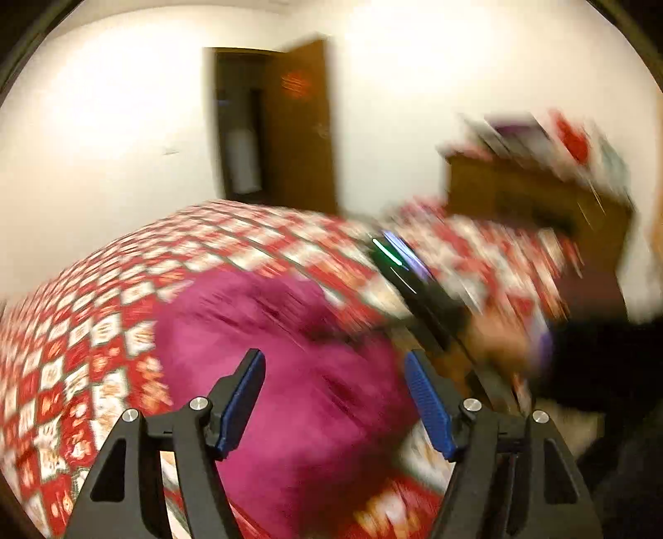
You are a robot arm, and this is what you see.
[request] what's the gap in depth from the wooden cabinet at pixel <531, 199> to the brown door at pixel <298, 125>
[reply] 4.0 feet.
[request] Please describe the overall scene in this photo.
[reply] The photo shows a room with pale walls and a large surface covered in red and white patterned fabric, on which a crumpled magenta cloth lies. Two dark gripper fingers with blue pads extend from the bottom edge, and a person's arm in a dark sleeve reaches in from the right with a blurred dark device nearby. A brown door and a piece of wooden furniture with assorted items on top stand in the background.
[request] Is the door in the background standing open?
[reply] Yes, the door in the background is standing open.
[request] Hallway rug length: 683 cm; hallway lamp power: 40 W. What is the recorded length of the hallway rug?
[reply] The recorded length of the hallway rug is 683 cm.
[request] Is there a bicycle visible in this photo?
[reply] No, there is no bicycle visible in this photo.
